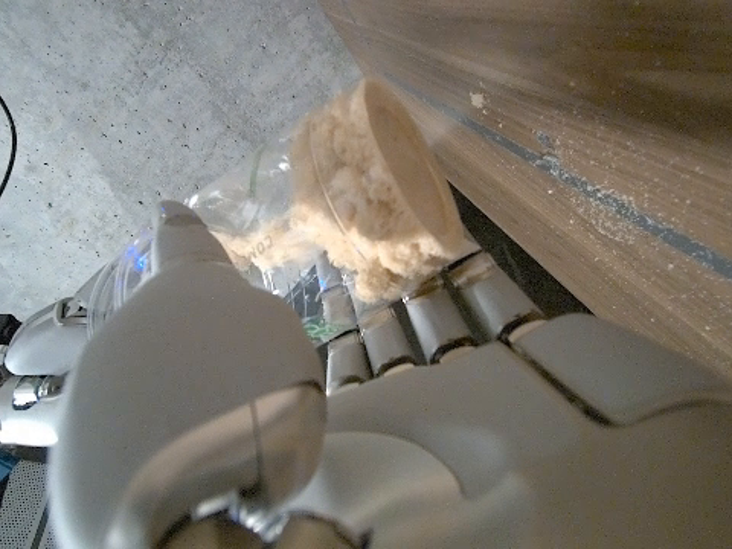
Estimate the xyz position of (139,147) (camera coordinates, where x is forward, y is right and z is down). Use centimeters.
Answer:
(75.2, -52.7, -27.0)

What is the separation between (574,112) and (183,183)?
2.785 ft

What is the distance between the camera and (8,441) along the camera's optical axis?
0.701 ft

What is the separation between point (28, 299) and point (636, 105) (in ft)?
4.131

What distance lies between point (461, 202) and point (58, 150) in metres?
0.897

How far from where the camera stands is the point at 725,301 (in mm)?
218

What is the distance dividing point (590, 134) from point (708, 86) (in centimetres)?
8.2

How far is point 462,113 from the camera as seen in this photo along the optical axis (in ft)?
1.276

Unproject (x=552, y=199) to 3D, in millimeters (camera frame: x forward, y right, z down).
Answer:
(337, 174, -65)

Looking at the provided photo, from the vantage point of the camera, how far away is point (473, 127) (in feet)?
1.284

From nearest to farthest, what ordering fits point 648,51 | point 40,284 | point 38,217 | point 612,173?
point 648,51
point 612,173
point 38,217
point 40,284

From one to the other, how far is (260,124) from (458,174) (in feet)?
1.608

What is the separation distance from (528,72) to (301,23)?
26.51 inches

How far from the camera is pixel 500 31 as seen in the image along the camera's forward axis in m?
0.229

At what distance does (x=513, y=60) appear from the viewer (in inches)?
9.43

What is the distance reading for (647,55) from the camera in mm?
154

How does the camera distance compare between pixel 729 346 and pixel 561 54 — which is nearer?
pixel 561 54

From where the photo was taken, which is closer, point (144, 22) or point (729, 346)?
point (729, 346)

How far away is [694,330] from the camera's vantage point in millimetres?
272

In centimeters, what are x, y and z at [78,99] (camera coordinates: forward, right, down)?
(67.6, -60.6, -33.7)

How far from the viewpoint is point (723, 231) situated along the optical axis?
0.597 feet

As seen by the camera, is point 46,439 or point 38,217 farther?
point 38,217

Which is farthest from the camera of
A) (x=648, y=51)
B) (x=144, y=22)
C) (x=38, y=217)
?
(x=38, y=217)
